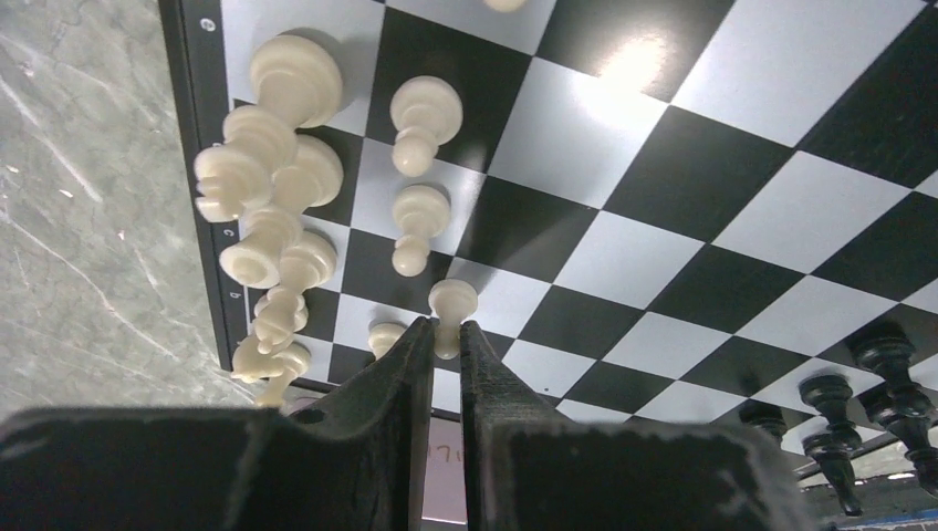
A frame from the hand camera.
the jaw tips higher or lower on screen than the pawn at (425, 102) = lower
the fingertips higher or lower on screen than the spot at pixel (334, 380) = higher
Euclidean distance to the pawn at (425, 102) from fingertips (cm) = 7
